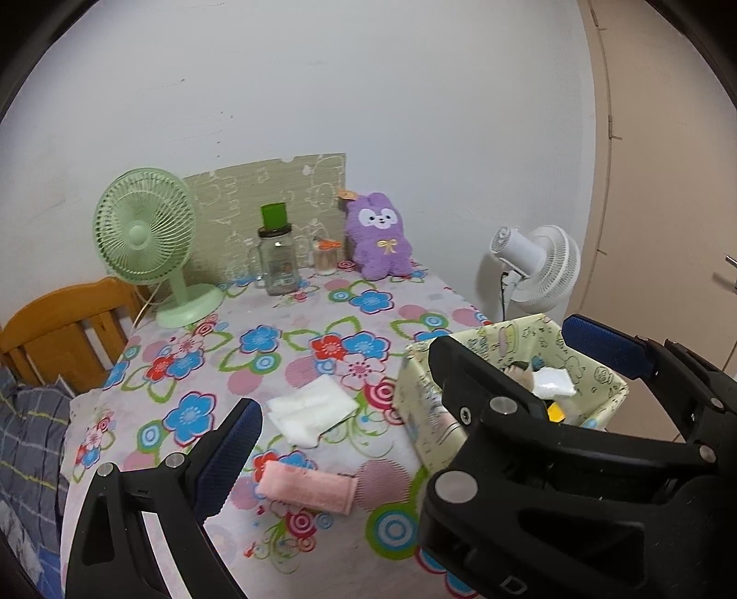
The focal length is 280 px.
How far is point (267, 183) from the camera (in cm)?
57.1
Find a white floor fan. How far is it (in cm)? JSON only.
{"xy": [539, 267], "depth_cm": 70.8}
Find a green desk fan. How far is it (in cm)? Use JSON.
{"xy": [147, 243], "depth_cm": 34.7}
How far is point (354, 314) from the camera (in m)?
0.50
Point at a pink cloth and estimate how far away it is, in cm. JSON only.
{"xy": [306, 488], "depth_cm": 22.5}
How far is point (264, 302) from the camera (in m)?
0.55
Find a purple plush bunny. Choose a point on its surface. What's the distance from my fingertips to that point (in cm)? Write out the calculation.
Where the fingertips would meet: pixel (371, 396), depth ≈ 13.1 cm
Purple plush bunny: pixel (379, 237), depth ≈ 60.1 cm
Forward = object depth - fingertip depth = 60.1 - 13.1 = 47.0 cm
Right of the fingertips ≈ 1.8 cm
Down from the fingertips ≈ -21.9 cm
Straight-line distance = √(forward² + right² + down²) = √(47.0² + 1.8² + (-21.9)²) = 51.9 cm
